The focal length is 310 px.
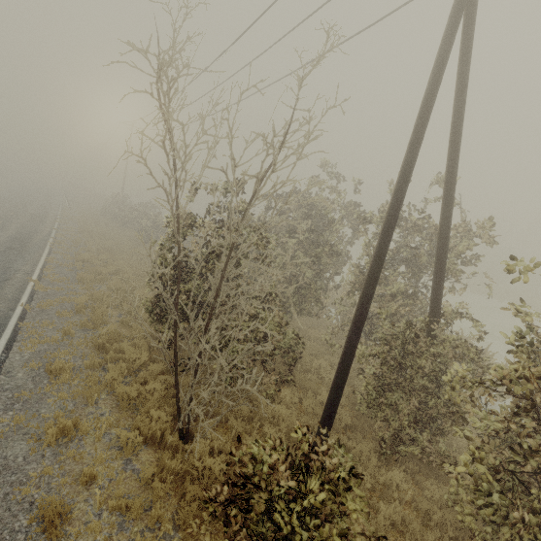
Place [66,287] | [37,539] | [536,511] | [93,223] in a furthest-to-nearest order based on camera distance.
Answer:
1. [93,223]
2. [66,287]
3. [37,539]
4. [536,511]

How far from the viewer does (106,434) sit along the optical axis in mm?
6902

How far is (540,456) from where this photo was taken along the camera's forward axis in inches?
159

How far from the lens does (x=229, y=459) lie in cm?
716

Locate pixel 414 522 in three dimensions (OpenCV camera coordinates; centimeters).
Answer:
(270, 473, 622)

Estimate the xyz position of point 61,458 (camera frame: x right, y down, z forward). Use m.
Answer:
(-4.08, 3.67, 6.07)

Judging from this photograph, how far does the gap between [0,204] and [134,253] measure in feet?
69.9

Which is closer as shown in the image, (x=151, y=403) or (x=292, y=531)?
(x=292, y=531)

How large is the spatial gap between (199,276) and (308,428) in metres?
6.08

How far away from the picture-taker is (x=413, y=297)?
10695 millimetres

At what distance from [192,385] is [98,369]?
4009mm

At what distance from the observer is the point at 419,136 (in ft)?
19.7

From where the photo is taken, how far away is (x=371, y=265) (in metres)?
6.51

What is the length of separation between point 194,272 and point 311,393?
5.08 meters

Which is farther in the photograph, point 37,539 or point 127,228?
point 127,228

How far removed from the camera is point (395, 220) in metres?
6.30

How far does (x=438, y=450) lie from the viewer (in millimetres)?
8072

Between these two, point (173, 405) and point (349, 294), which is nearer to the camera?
point (173, 405)

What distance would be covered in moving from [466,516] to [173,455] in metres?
5.56

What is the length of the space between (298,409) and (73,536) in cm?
608

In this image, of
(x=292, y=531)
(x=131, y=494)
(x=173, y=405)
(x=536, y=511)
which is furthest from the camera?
(x=173, y=405)
